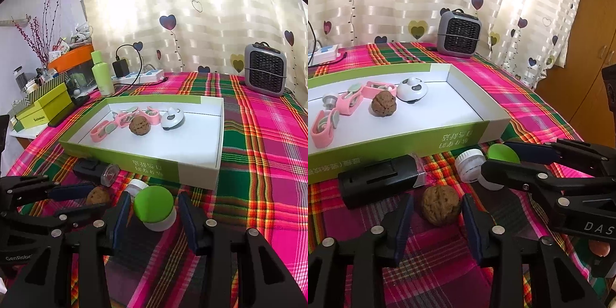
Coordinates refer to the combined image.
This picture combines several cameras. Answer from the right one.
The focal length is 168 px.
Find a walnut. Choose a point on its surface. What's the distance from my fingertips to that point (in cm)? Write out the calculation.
Where the fingertips would meet: pixel (436, 199), depth ≈ 13.1 cm
Walnut: pixel (441, 209), depth ≈ 10.8 cm
Ahead = object depth - fingertip depth = 10.8 - 13.1 = -2.3 cm
Right of the fingertips ≈ 0.3 cm
Down from the fingertips ≈ 0.1 cm
Distance = √(ahead² + right² + down²) = √((-2.3)² + 0.3² + 0.1²) = 2.3 cm
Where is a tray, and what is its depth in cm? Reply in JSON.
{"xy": [388, 148], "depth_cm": 12.5}
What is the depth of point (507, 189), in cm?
15.1
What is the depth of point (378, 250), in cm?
6.6
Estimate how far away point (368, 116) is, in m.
0.180
